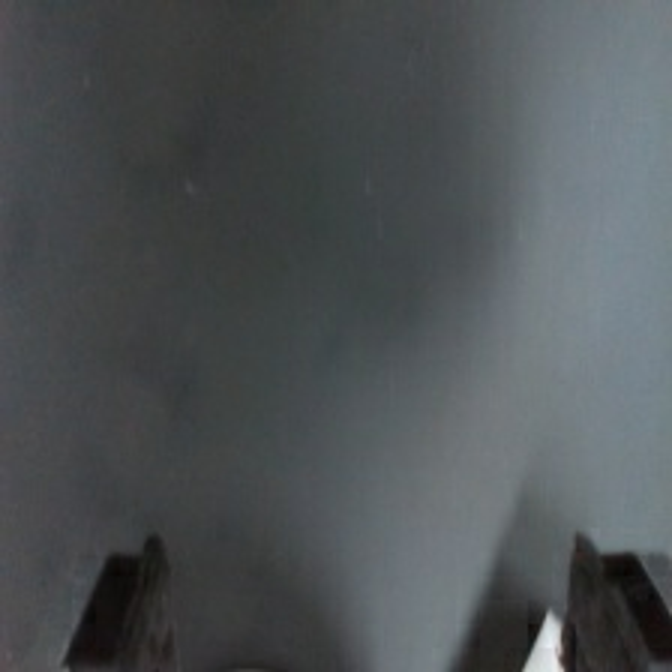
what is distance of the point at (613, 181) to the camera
Maybe 123 millimeters.
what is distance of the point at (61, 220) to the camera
Maybe 124 millimeters.
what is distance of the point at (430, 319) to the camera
Maybe 130 millimeters.
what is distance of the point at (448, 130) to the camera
Maybe 121 millimeters.
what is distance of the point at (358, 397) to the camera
Maybe 134 millimeters.
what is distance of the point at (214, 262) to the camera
Maybe 126 millimeters.
